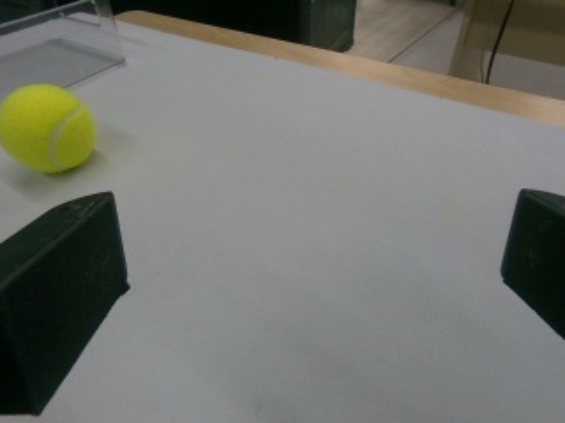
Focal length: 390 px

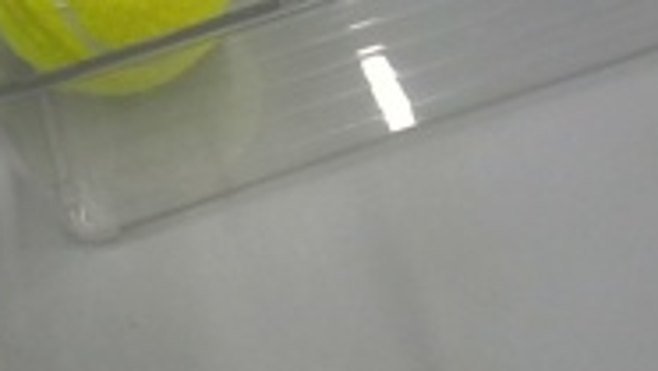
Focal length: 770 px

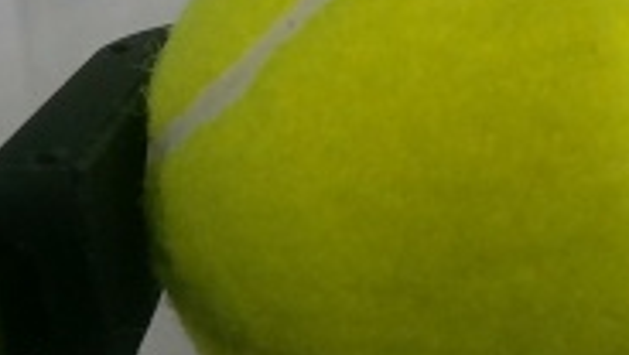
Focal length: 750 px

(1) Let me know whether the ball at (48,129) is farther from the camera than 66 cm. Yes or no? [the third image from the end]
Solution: no
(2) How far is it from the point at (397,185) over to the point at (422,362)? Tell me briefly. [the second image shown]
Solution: I get 5.2 cm.
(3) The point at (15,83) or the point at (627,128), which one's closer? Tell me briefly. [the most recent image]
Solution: The point at (627,128) is closest.
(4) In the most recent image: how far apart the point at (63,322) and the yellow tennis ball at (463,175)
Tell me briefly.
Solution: I get 4.3 cm.
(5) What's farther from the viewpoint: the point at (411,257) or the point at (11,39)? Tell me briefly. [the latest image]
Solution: The point at (11,39) lies farther out.
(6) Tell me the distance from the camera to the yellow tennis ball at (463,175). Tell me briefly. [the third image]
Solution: Somewhere near 6.5 cm.
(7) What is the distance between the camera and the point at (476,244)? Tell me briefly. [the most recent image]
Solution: The depth is 6.5 cm.
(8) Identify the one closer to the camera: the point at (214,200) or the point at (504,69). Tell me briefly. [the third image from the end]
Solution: That's the point at (214,200).
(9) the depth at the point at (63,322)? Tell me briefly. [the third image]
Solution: Looks like 7.9 cm.
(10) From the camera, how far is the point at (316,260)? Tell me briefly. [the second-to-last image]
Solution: Roughly 21.2 cm.
